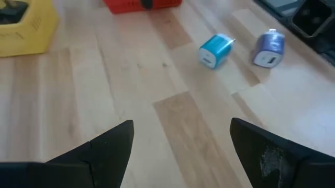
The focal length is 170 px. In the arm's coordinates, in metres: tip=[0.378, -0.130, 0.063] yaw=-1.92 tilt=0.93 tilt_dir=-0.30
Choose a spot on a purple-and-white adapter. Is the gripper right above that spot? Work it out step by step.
Purple-and-white adapter: pixel (269, 48)
Spot straight below the gripper: (183, 154)
Offset right in the picture ≈ 0.108 m
Offset up in the picture ≈ 0.113 m
Picture right, in the arm's axes = (cos(yaw), sin(yaw)) = (cos(-1.92), sin(-1.92)) = (-0.342, -0.940)
Picture up, in the arm's axes = (-sin(yaw), cos(yaw)) = (0.940, -0.342)
Move = offset right × picture right + offset up × picture up = 0.108 × (-0.342, -0.940) + 0.113 × (0.940, -0.342) = (0.069, -0.140) m
Target = tip + move = (0.378, -0.130) + (0.069, -0.140) = (0.447, -0.270) m
Distance to move = √(0.069² + (-0.140)²) = 0.156 m
Lined up (within 0.02 m)? 0.156 ≥ 0.02, so no
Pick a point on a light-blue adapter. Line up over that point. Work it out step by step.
Light-blue adapter: pixel (214, 50)
Spot straight below the gripper: (183, 154)
Offset right in the picture ≈ 0.043 m
Offset up in the picture ≈ 0.113 m
Picture right, in the arm's axes = (cos(yaw), sin(yaw)) = (cos(-1.92), sin(-1.92)) = (-0.342, -0.940)
Picture up, in the arm's axes = (-sin(yaw), cos(yaw)) = (0.940, -0.342)
Move = offset right × picture right + offset up × picture up = 0.043 × (-0.342, -0.940) + 0.113 × (0.940, -0.342) = (0.092, -0.079) m
Target = tip + move = (0.378, -0.130) + (0.092, -0.079) = (0.470, -0.209) m
Distance to move = √(0.092² + (-0.079)²) = 0.121 m
Lined up to begin with (within 0.02 m)? 0.121 ≥ 0.02, so no
